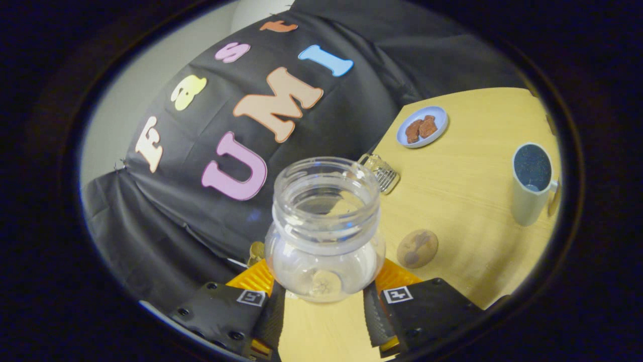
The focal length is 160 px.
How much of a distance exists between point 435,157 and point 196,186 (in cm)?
96.8

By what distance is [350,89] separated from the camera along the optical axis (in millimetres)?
679

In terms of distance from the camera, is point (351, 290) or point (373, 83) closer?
point (351, 290)

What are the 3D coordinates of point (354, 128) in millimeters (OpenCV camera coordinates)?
(135, -319, 727)

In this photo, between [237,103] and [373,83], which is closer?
[237,103]

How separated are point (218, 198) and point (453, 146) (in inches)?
36.88

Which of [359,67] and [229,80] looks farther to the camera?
[359,67]

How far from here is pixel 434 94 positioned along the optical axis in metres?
0.757

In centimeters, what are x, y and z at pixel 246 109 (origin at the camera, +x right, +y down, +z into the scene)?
(-35.9, -40.1, 60.6)

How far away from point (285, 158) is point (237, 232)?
48.2cm

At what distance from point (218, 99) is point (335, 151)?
2.167 ft

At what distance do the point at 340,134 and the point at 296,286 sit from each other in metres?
0.730

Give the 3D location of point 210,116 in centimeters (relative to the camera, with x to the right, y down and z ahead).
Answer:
(-55.3, -38.7, 56.9)

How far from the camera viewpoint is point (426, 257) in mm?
235

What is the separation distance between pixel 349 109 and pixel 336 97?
0.092 meters

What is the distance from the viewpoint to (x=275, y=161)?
68.9 centimetres

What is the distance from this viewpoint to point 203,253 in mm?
601

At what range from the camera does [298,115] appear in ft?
2.173

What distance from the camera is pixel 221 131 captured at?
0.603 meters

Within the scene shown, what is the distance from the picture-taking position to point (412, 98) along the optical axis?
761 mm

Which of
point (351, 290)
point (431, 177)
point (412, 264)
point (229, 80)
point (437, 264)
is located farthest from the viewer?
point (229, 80)

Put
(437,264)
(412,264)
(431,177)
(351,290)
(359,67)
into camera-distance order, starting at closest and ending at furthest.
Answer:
(351,290), (437,264), (412,264), (431,177), (359,67)

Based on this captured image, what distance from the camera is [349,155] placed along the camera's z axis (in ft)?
2.474
